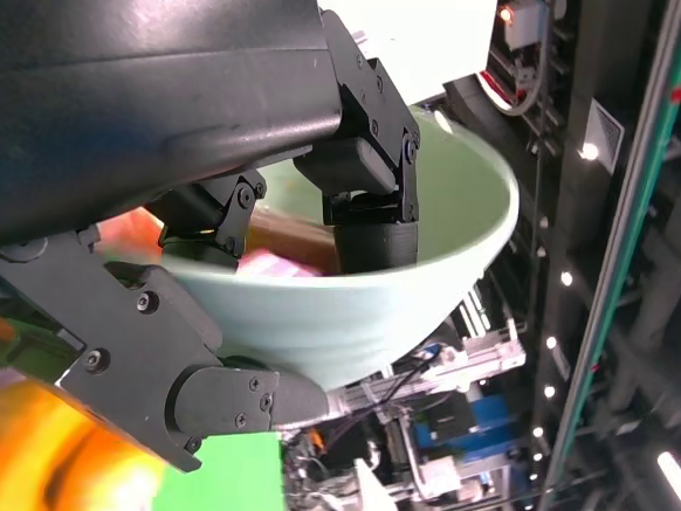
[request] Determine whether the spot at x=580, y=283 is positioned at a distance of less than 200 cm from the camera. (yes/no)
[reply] no
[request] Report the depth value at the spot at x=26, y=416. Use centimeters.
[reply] Roughly 28.2 cm.
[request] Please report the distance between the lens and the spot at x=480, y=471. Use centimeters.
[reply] That's 621.1 cm.
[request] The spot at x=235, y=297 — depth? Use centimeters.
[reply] Roughly 11.4 cm from the viewpoint.
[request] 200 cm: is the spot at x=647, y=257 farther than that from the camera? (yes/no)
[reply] yes
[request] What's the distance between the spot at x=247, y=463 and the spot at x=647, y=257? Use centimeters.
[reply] roughly 435.9 cm
